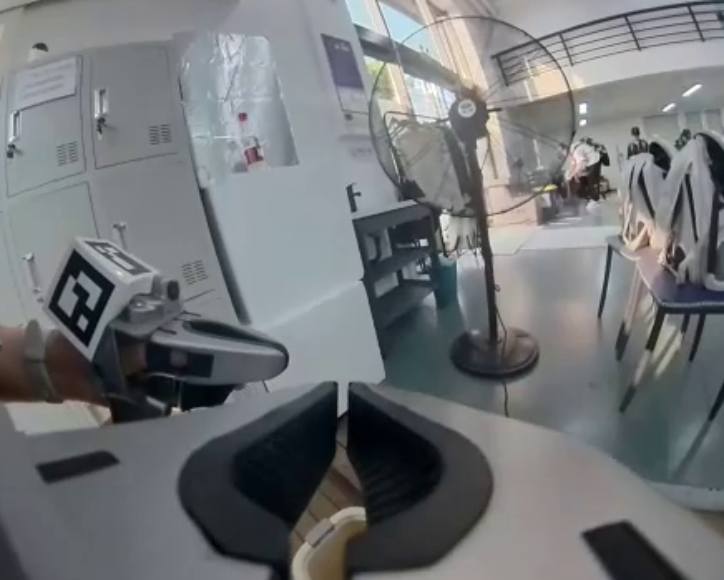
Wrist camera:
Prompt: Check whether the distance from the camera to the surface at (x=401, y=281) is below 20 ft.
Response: yes

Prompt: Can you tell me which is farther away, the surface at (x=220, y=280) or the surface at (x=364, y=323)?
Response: the surface at (x=364, y=323)

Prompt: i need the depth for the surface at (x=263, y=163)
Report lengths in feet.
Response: 2.5 ft

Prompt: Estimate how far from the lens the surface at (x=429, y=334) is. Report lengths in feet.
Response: 4.8 ft

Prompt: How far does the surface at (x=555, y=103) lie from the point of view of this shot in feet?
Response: 10.5 ft

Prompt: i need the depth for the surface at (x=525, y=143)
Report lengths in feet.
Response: 12.2 ft

